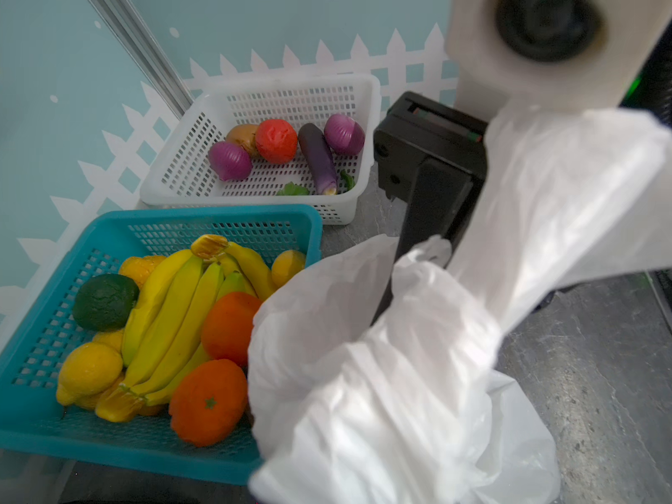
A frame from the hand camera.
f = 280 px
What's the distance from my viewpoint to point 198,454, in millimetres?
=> 262 millimetres.
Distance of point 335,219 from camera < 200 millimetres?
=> No.
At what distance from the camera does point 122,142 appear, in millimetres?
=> 483 millimetres.
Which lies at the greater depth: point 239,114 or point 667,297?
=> Point 239,114.
